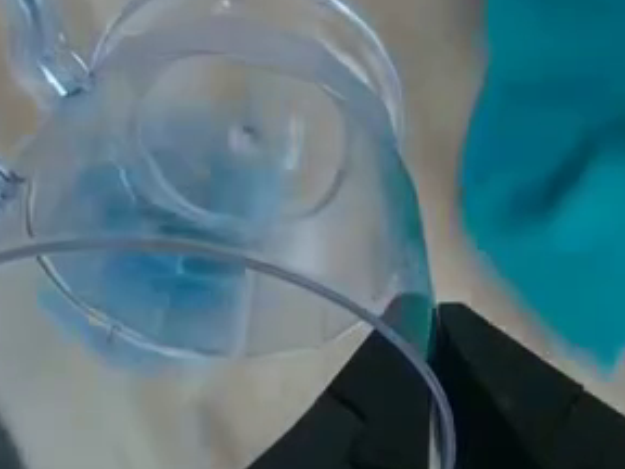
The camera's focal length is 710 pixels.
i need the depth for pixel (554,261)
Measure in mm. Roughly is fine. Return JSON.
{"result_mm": 286}
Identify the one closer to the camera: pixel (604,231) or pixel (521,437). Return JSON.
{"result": "pixel (521,437)"}
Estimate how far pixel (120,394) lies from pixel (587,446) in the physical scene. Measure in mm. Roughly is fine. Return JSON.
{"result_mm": 337}
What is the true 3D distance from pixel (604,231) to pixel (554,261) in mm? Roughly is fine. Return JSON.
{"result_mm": 24}
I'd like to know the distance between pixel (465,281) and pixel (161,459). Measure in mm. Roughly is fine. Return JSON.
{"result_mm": 181}
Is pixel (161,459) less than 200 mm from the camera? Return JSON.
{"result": false}
